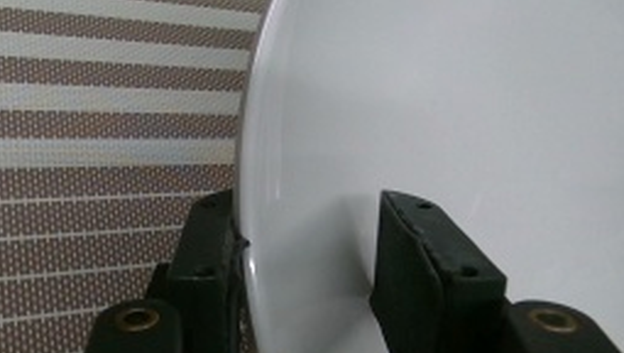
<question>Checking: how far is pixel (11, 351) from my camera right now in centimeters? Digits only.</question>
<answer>14</answer>
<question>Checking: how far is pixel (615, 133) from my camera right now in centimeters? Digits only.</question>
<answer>17</answer>
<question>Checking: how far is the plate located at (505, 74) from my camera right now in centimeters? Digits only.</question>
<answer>14</answer>
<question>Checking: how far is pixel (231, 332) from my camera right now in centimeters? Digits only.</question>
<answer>8</answer>
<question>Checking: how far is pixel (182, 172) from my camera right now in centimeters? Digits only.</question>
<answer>20</answer>
